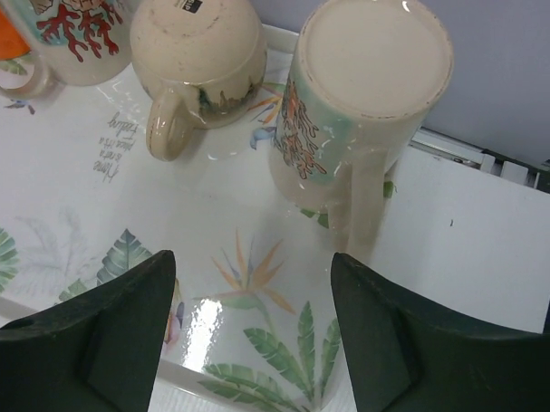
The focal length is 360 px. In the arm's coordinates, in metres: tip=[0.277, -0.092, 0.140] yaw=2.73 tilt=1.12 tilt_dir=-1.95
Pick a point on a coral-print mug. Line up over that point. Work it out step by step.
Coral-print mug: pixel (371, 68)
Where the gripper would land: (266, 282)
Error right in the image ≈ 0.055 m
Error up in the image ≈ 0.087 m
Image right, in the arm's axes = (cos(yaw), sin(yaw)) = (cos(2.73), sin(2.73)) = (-0.916, 0.400)
Image up, in the arm's axes = (-sin(yaw), cos(yaw)) = (-0.400, -0.916)
Move = error right × image right + error up × image up = 0.055 × (-0.916, 0.400) + 0.087 × (-0.400, -0.916) = (-0.085, -0.058) m
Target = tip + move = (0.277, -0.092) + (-0.085, -0.058) = (0.192, -0.150) m
Length of the move = √((-0.085)² + (-0.058)²) = 0.103 m
Already lined up (within 0.02 m)? 0.103 ≥ 0.02, so no
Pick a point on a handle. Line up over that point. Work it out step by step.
Handle: pixel (169, 130)
Where the gripper would land: (266, 282)
Error right in the image ≈ -0.065 m
Error up in the image ≈ 0.101 m
Image right, in the arm's axes = (cos(yaw), sin(yaw)) = (cos(2.73), sin(2.73)) = (-0.916, 0.400)
Image up, in the arm's axes = (-sin(yaw), cos(yaw)) = (-0.400, -0.916)
Move = error right × image right + error up × image up = -0.065 × (-0.916, 0.400) + 0.101 × (-0.400, -0.916) = (0.019, -0.119) m
Target = tip + move = (0.277, -0.092) + (0.019, -0.119) = (0.296, -0.211) m
Length of the move = √(0.019² + (-0.119)²) = 0.121 m
Already lined up (within 0.02 m)? 0.121 ≥ 0.02, so no
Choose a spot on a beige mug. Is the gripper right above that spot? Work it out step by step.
Beige mug: pixel (198, 50)
Where the gripper would land: (266, 282)
Error right in the image ≈ -0.040 m
Error up in the image ≈ 0.143 m
Image right, in the arm's axes = (cos(yaw), sin(yaw)) = (cos(2.73), sin(2.73)) = (-0.916, 0.400)
Image up, in the arm's axes = (-sin(yaw), cos(yaw)) = (-0.400, -0.916)
Move = error right × image right + error up × image up = -0.040 × (-0.916, 0.400) + 0.143 × (-0.400, -0.916) = (-0.021, -0.147) m
Target = tip + move = (0.277, -0.092) + (-0.021, -0.147) = (0.256, -0.239) m
Length of the move = √((-0.021)² + (-0.147)²) = 0.148 m
Lined up (within 0.02 m)? 0.148 ≥ 0.02, so no
